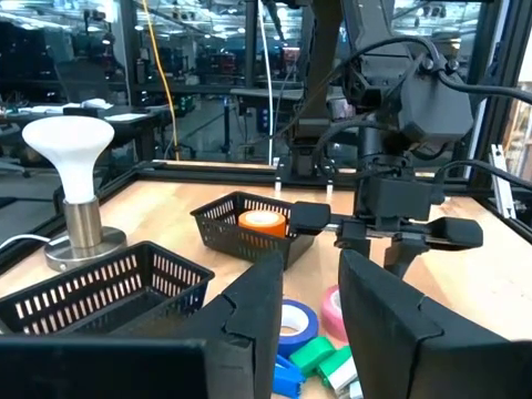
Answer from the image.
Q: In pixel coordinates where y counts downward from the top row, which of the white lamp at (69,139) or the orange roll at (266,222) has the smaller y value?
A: The white lamp
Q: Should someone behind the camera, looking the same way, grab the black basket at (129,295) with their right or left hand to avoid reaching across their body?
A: Left
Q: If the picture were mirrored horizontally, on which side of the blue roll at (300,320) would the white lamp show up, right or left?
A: Right
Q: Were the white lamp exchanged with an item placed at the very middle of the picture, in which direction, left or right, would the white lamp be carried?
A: Right
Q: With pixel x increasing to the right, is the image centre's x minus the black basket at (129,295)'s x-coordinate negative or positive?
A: Positive
